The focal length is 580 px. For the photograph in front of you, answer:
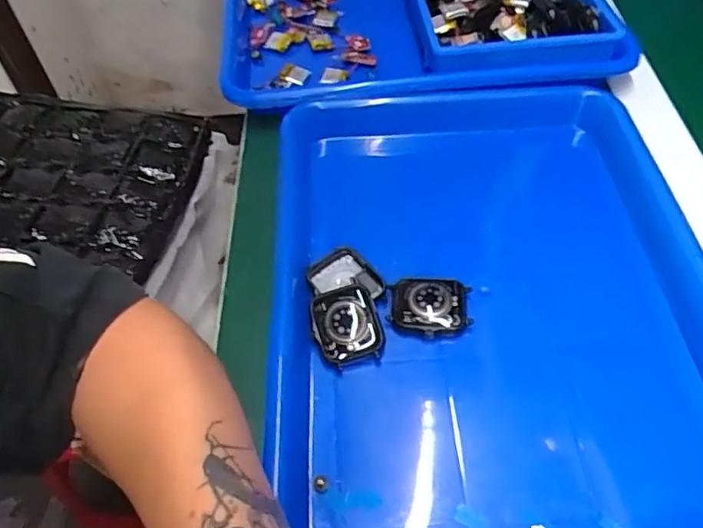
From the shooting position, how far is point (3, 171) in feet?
1.847

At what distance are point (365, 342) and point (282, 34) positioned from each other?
31.5cm

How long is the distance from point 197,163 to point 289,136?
0.196m

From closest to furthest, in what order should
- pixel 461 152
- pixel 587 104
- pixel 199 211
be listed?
pixel 587 104 < pixel 461 152 < pixel 199 211

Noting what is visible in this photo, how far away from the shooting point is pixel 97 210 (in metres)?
0.531

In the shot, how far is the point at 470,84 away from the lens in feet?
1.438

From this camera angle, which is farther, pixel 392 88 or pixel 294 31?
pixel 294 31

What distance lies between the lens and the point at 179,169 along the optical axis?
59.0 centimetres

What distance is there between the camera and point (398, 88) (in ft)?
1.430

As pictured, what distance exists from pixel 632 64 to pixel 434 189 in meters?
0.185

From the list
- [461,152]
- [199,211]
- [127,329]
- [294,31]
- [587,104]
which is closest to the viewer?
[127,329]

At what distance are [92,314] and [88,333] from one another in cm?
1.1

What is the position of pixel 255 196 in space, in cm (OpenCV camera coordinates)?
(-8.5, -6.0, 51.4)

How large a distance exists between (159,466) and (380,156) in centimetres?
30.8

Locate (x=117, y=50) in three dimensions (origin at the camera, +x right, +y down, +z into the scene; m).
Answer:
(-0.554, -0.505, 1.370)

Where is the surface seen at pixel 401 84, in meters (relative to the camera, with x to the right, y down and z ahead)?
(0.037, -0.135, 0.436)

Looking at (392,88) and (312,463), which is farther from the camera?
(392,88)

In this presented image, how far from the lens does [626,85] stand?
1.509 feet

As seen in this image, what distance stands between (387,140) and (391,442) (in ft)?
0.784

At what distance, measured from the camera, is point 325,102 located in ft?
1.414

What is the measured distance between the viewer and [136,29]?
4.320 feet

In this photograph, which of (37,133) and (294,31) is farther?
(37,133)

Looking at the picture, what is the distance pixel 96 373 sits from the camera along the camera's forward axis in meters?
0.279
